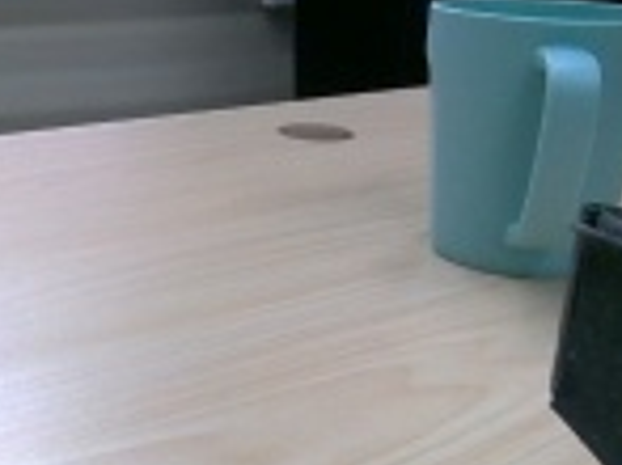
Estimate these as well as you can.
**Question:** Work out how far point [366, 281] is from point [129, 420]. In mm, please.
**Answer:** 138 mm

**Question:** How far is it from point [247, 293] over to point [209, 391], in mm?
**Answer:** 75 mm

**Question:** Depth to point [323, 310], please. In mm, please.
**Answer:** 337 mm

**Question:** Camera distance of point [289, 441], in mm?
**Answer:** 252 mm

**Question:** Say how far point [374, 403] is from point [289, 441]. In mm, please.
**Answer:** 35 mm

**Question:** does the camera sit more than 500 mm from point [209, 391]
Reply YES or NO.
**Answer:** NO

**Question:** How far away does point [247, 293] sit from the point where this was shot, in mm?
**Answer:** 344 mm

